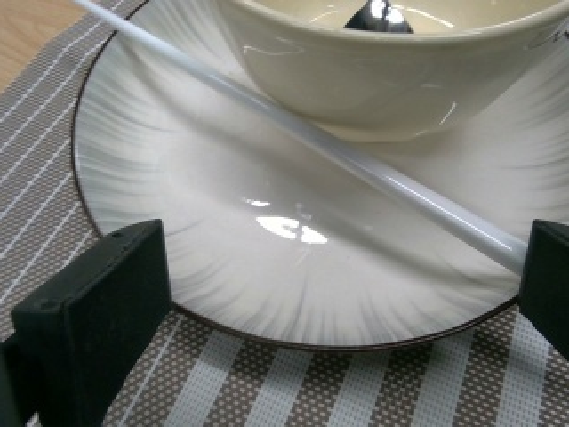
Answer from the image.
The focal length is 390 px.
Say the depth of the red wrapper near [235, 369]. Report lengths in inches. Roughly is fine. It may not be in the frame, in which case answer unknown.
unknown
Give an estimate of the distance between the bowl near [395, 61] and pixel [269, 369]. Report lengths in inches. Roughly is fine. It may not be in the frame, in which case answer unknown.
4
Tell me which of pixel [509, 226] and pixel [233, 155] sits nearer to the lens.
pixel [509, 226]
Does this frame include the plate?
yep
